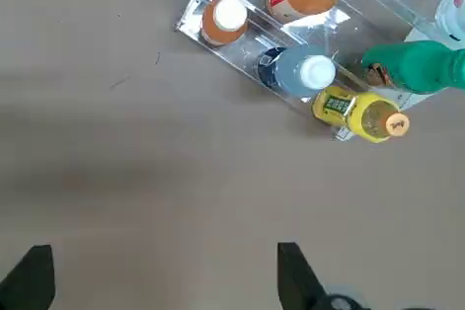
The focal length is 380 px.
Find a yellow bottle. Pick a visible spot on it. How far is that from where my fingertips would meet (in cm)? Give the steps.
Where the fingertips would meet: at (168, 246), depth: about 15.6 cm
Yellow bottle: at (373, 117), depth: about 48.5 cm
Ahead = object depth - fingertip depth = 48.5 - 15.6 = 32.9 cm
Right of the fingertips: about 24.3 cm
Down from the fingertips: about -4.7 cm
Distance = sqrt(ahead^2 + right^2 + down^2) = sqrt(32.9^2 + 24.3^2 + (-4.7)^2) = 41.2 cm
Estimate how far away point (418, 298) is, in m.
0.719
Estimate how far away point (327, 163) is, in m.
0.684
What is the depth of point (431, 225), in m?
0.700
